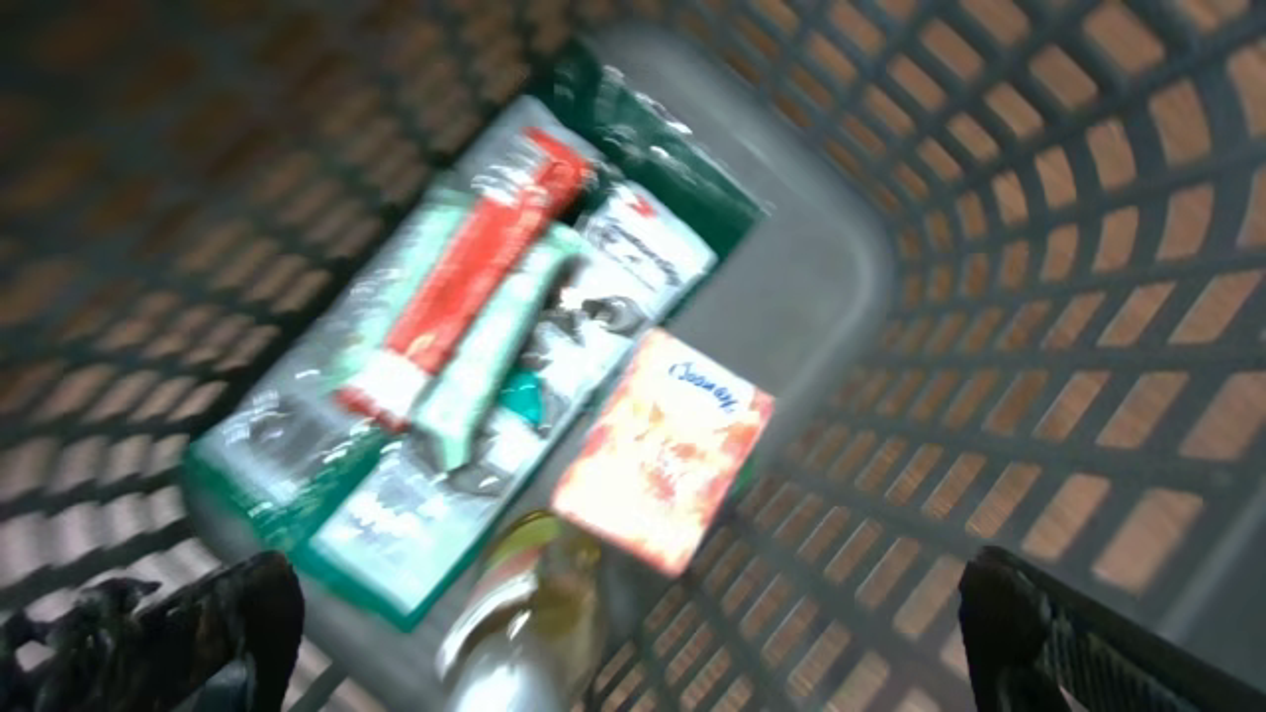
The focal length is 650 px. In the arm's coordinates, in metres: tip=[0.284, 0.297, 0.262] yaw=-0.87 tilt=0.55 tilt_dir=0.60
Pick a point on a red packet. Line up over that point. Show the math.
Red packet: at (643, 485)
Spot straight below the gripper: (607, 486)
Gap right in the picture ≈ 0.012 m
Gap up in the picture ≈ 0.000 m
Picture right, in the arm's axes = (cos(yaw), sin(yaw)) = (cos(-0.87), sin(-0.87)) = (0.645, -0.764)
Picture up, in the arm's axes = (-sin(yaw), cos(yaw)) = (0.764, 0.645)
Move = gap right * picture right + gap up * picture up = 0.012 * (0.645, -0.764) + 0.000 * (0.764, 0.645) = (0.008, -0.009) m
New position = tip + move = (0.284, 0.297) + (0.008, -0.009) = (0.292, 0.288) m
Length of the move = sqrt(0.008^2 + (-0.009)^2) = 0.012 m
Lined up before moving (within 0.02 m)? 0.012 < 0.02, so yes
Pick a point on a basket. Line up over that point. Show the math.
Basket: at (986, 297)
Spot straight below the gripper: (607, 486)
Gap right in the picture ≈ 0.160 m
Gap up in the picture ≈ 0.077 m
Picture right, in the arm's axes = (cos(yaw), sin(yaw)) = (cos(-0.87), sin(-0.87)) = (0.645, -0.764)
Picture up, in the arm's axes = (-sin(yaw), cos(yaw)) = (0.764, 0.645)
Move = gap right * picture right + gap up * picture up = 0.160 * (0.645, -0.764) + 0.077 * (0.764, 0.645) = (0.162, -0.073) m
New position = tip + move = (0.284, 0.297) + (0.162, -0.073) = (0.446, 0.224) m
Length of the move = sqrt(0.162^2 + (-0.073)^2) = 0.178 m
Lined up before moving (within 0.02 m)? 0.178 >= 0.02, so no
